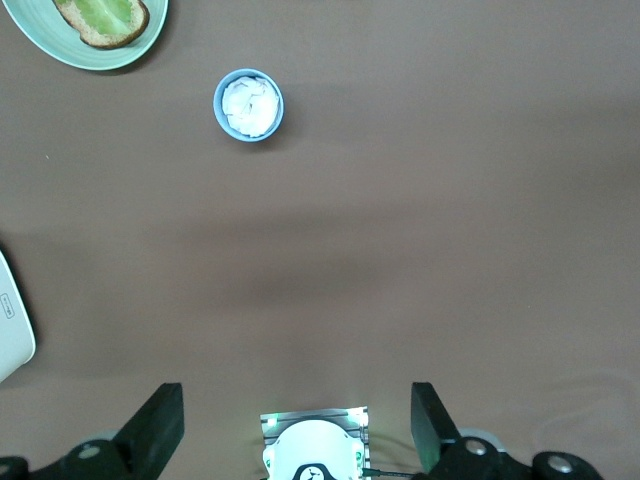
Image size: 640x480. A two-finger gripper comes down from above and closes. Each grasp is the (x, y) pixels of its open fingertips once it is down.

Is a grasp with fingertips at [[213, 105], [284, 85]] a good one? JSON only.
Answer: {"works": true}

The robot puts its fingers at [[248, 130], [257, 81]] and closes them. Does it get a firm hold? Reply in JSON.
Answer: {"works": false, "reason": "too_narrow"}

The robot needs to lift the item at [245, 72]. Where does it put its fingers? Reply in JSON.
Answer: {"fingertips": [[246, 142], [259, 68]]}

